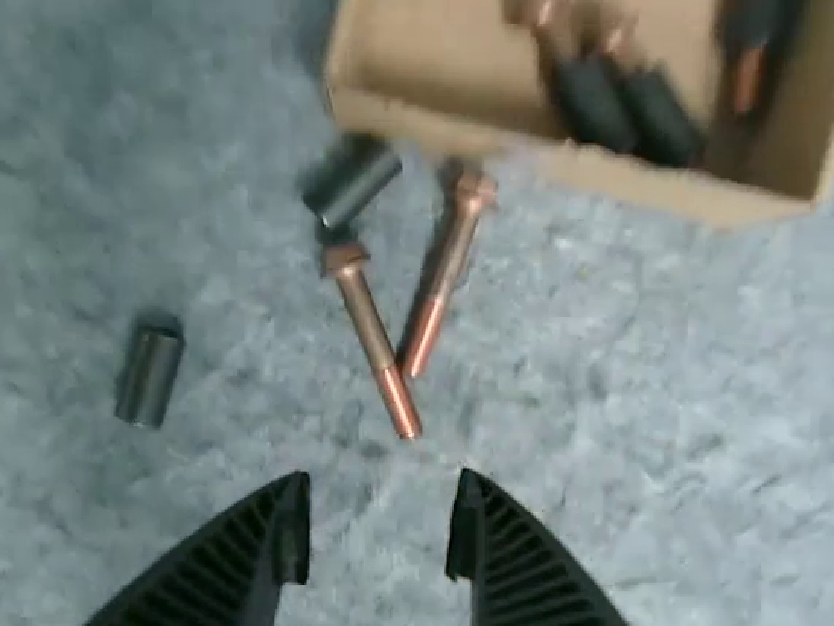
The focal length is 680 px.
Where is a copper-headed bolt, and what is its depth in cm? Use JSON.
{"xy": [344, 259], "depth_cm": 24.0}
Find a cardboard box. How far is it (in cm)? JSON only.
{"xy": [440, 75], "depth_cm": 24.7}
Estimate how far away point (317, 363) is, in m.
0.255
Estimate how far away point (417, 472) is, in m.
0.256
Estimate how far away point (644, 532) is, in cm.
25.6
